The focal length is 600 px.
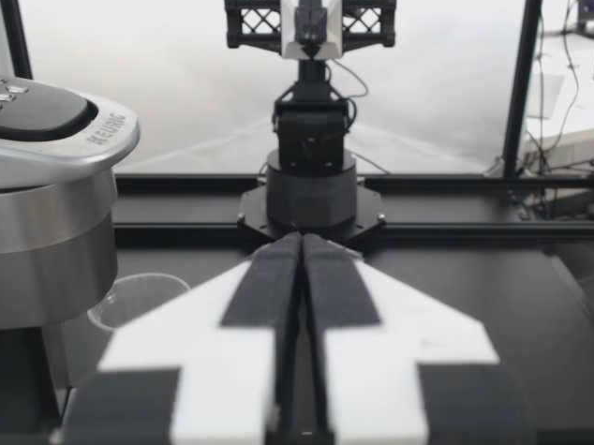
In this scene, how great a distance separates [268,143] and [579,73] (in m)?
0.740

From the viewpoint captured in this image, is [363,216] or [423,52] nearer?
[363,216]

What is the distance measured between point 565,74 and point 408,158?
0.484 metres

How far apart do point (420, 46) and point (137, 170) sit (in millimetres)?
507

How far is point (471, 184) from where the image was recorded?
2.969 ft

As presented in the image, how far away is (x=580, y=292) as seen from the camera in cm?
66.0

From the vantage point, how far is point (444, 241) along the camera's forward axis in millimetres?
771

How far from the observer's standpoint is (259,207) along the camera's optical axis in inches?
31.07

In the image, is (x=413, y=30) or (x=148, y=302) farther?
(x=413, y=30)

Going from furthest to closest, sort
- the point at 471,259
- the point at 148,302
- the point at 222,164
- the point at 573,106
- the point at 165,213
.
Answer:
the point at 573,106
the point at 222,164
the point at 165,213
the point at 471,259
the point at 148,302

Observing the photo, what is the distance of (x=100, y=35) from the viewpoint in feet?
3.016

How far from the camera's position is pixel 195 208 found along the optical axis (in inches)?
34.19

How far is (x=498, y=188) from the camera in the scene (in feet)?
2.962

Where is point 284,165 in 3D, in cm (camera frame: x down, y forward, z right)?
(-6.6, 69.0, -1.5)

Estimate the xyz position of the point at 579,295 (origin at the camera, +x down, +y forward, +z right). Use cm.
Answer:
(8.2, 65.6, 31.5)

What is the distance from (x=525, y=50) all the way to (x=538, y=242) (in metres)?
0.301

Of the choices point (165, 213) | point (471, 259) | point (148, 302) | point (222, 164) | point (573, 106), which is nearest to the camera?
point (148, 302)

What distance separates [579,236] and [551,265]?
92 millimetres

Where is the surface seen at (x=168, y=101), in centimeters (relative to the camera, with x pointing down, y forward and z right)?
(-19.4, 96.3, -20.6)

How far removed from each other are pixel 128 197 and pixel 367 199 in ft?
1.193

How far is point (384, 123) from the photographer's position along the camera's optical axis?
38.68 inches

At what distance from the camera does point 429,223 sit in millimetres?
786

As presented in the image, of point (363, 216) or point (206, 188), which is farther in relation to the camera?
point (206, 188)
